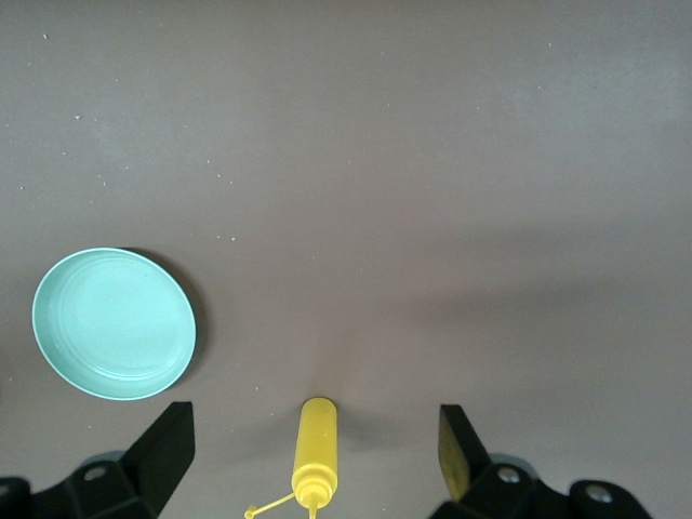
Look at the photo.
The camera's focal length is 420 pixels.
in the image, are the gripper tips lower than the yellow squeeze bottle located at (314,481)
No.

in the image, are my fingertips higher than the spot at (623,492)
Yes.

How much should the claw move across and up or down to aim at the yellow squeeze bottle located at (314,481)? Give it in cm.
Move 2.1 cm left and 18.3 cm down.

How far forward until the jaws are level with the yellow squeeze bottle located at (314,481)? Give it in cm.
Roughly 22.3 cm.

